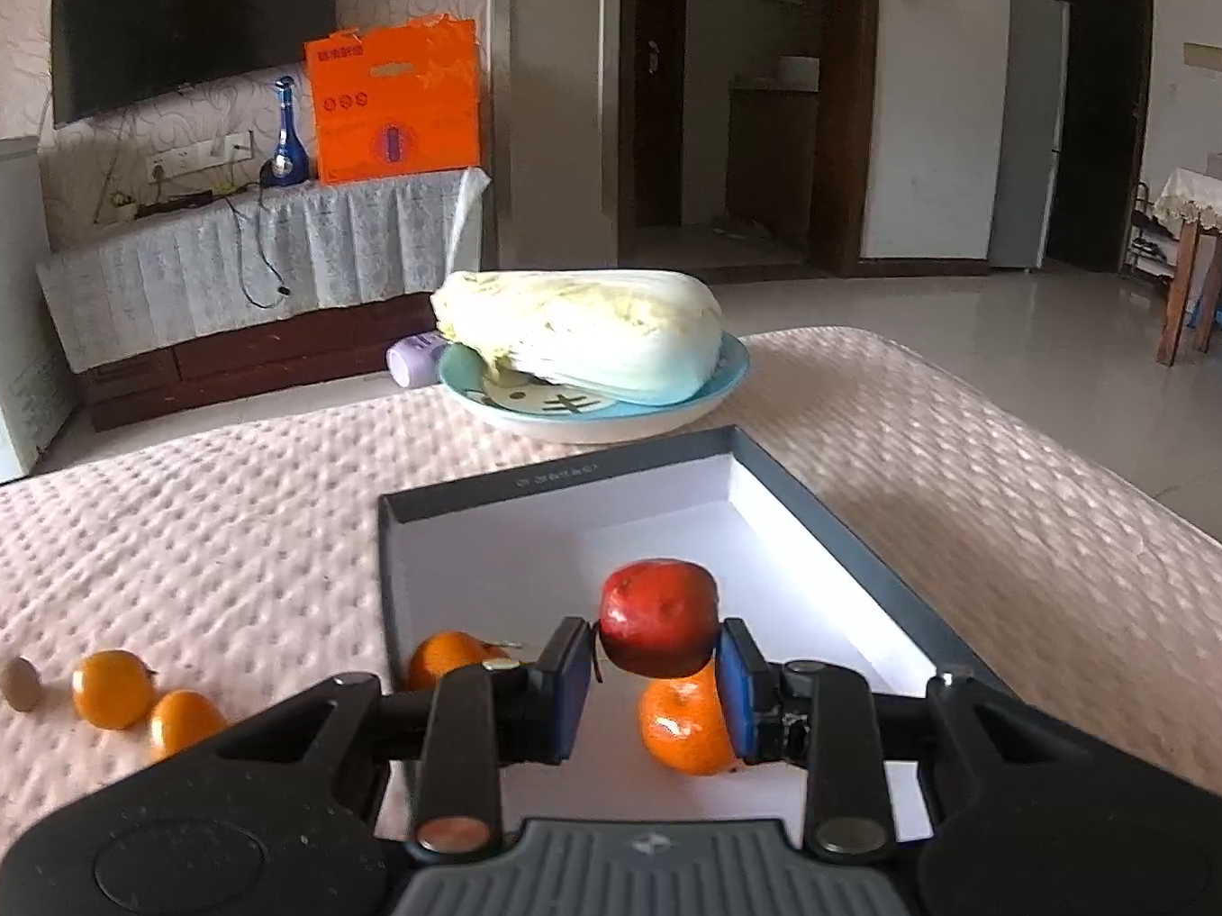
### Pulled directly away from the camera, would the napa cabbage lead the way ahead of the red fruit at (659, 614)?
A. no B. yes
B. yes

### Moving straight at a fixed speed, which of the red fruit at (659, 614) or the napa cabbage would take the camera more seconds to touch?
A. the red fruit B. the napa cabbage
B. the napa cabbage

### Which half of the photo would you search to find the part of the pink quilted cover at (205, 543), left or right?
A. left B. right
A. left

